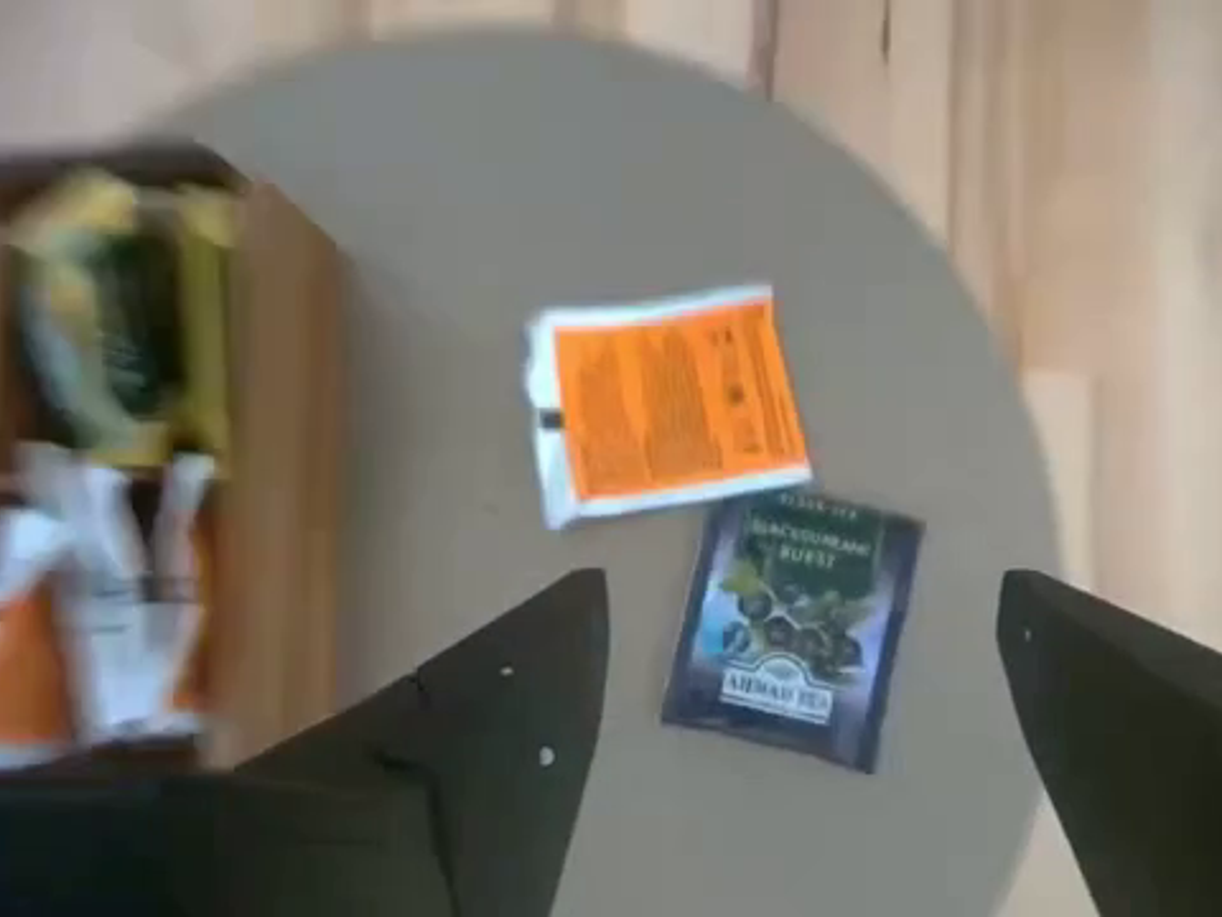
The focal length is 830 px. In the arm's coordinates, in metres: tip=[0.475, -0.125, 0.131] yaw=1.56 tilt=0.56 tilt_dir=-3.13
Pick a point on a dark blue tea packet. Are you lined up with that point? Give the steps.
Dark blue tea packet: pixel (803, 574)
Where the gripper would land: (777, 617)
Gap right in the image ≈ 0.008 m
Gap up in the image ≈ 0.013 m
Image right, in the arm's axes = (cos(yaw), sin(yaw)) = (cos(1.56), sin(1.56)) = (0.011, 1.000)
Image up, in the arm's axes = (-sin(yaw), cos(yaw)) = (-1.000, 0.011)
Move = gap right × image right + gap up × image up = 0.008 × (0.011, 1.000) + 0.013 × (-1.000, 0.011) = (-0.013, 0.008) m
Goal = tip + move = (0.475, -0.125) + (-0.013, 0.008) = (0.462, -0.117) m
Distance to move = √((-0.013)² + 0.008²) = 0.015 m
Lined up (within 0.02 m)? 0.015 < 0.02, so yes
